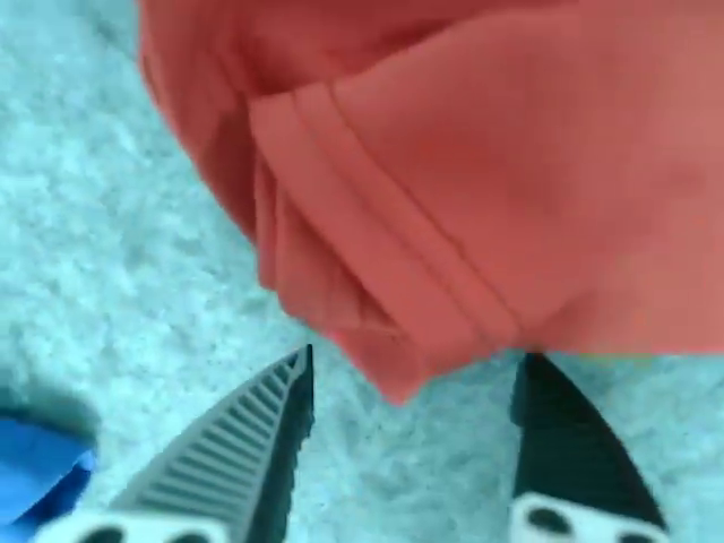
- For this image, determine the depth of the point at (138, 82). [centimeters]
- 10.7 centimeters
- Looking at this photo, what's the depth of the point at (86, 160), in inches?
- 4.5 inches
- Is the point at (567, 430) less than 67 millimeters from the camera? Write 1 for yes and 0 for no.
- 0
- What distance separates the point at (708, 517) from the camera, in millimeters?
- 198 millimeters
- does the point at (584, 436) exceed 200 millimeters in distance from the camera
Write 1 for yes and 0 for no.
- 0
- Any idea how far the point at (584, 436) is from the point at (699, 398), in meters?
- 0.098 meters
